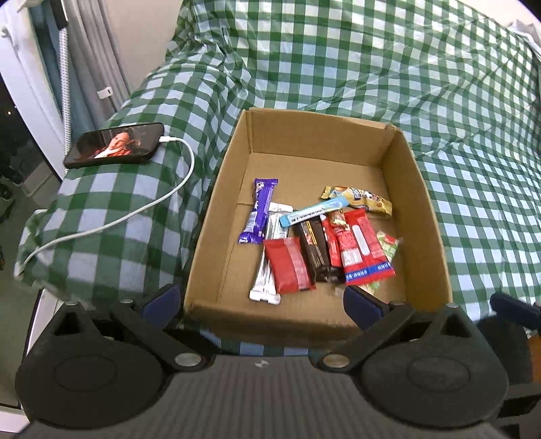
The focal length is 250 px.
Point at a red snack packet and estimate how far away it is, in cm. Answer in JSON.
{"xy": [288, 265], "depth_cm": 32.6}
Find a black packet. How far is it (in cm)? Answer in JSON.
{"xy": [314, 250], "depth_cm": 34.2}
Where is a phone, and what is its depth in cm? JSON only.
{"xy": [128, 144], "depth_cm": 30.0}
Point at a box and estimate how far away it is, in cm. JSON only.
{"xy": [312, 151], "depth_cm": 46.1}
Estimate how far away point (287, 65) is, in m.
0.568
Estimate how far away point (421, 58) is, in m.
0.476
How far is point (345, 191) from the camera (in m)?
0.389
